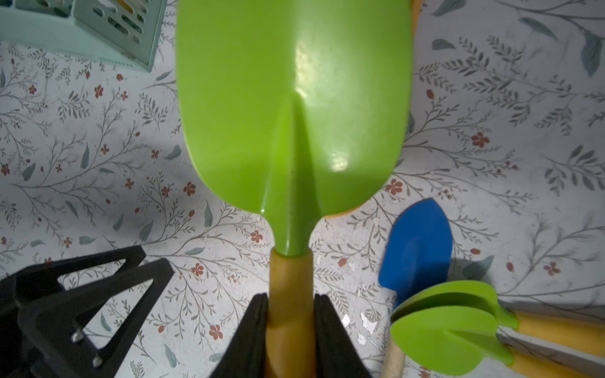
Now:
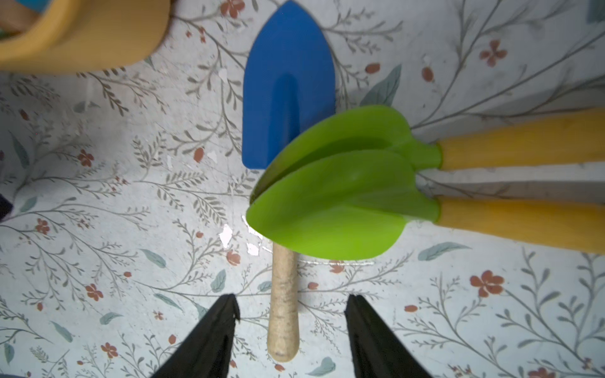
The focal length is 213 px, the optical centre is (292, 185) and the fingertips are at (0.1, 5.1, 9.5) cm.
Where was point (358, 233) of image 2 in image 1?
[450, 354]
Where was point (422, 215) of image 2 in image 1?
[498, 357]
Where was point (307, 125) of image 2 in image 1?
[428, 272]
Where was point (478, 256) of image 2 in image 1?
out of view
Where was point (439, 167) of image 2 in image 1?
[514, 329]
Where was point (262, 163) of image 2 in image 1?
[392, 285]
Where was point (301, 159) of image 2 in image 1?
[429, 296]
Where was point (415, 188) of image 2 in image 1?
[495, 335]
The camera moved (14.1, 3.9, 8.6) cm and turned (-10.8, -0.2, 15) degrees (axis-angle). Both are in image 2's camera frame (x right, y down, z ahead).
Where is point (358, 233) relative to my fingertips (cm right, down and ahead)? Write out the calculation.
Match in image 1: (450, 354)
Lens distortion: small
With the camera's turn undone = (450, 354) rotated by (10.8, 0.2, -15) degrees = (465, 257)
Shift in x = 465 - 358 = 107 px
Pixels from centre = 465 - 292 = 173 px
Depth = (focal length * move right - pixels from centre * move ahead) / shift = (213 * 14.1 - 173 * 8.6) / 107 = (3003.3 - 1487.8) / 107 = 1515.5 / 107 = 14.2 cm
Right of the camera: about 4.3 cm
Down from the camera: about 3.0 cm
From the fingertips = (right, down, depth) - fingertips = (4.3, 3.0, 14.2) - (0.1, 5.1, 9.5) = (4.2, -2.1, 4.7) cm
Between the fingers? no
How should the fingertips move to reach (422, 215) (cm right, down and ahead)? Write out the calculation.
Match in image 1: (498, 357)
Lens distortion: small
With the camera's turn undone = (498, 357) rotated by (10.8, 0.2, -15) degrees = (508, 249)
Shift in x = 508 - 422 = 86 px
Pixels from centre = 508 - 292 = 216 px
Depth = (focal length * move right - pixels from centre * move ahead) / shift = (213 * 14.1 - 216 * 8.6) / 86 = (3003.3 - 1857.6) / 86 = 1145.7 / 86 = 13.3 cm
Right of the camera = (x - centre x) * depth / focal length = (422 - 292) * 13.3 / 213 = 8.1 cm
Down from the camera = (y - centre y) * depth / focal length = (215 - 185) * 13.3 / 213 = 1.9 cm
From the fingertips = (right, down, depth) - fingertips = (8.1, 1.9, 13.3) - (0.1, 5.1, 9.5) = (8.0, -3.2, 3.8) cm
Between the fingers? no
